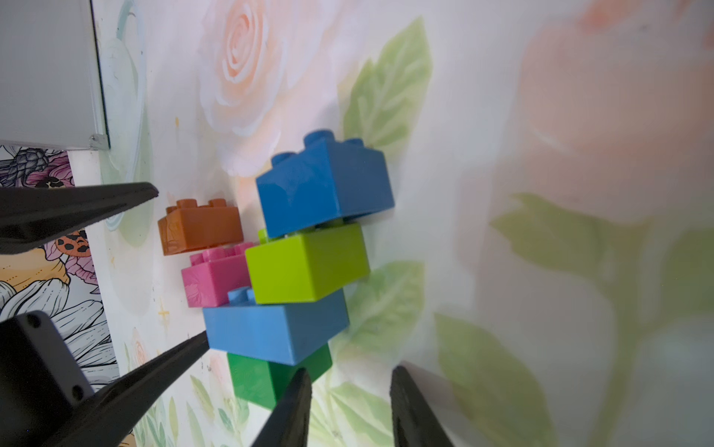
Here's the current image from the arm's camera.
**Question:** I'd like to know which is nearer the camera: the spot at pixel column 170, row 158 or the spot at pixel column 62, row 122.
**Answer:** the spot at pixel column 170, row 158

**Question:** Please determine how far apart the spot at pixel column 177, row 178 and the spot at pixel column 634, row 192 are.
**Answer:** approximately 24.6 cm

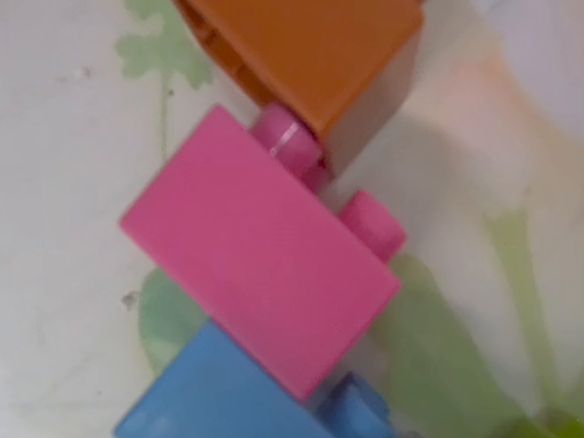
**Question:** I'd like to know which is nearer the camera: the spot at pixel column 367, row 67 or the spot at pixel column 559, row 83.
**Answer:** the spot at pixel column 367, row 67

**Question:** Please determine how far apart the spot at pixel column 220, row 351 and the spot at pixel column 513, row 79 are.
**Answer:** approximately 6.9 cm

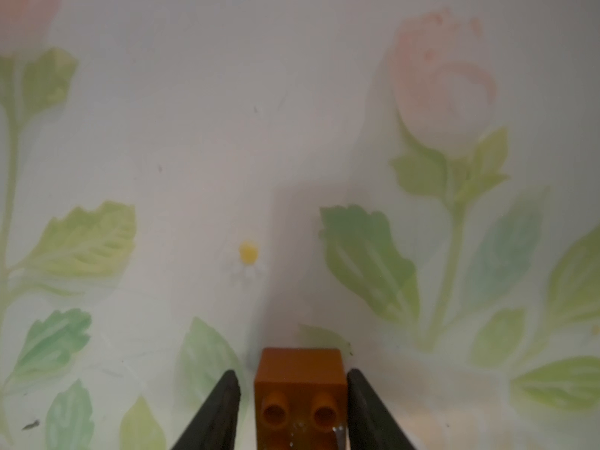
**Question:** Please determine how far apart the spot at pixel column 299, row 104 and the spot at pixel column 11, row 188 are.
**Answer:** approximately 12.2 cm

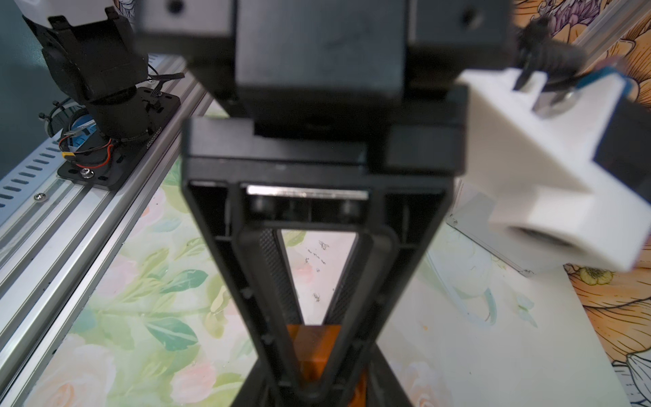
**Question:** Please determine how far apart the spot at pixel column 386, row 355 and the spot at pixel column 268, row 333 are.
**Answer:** approximately 27.4 cm

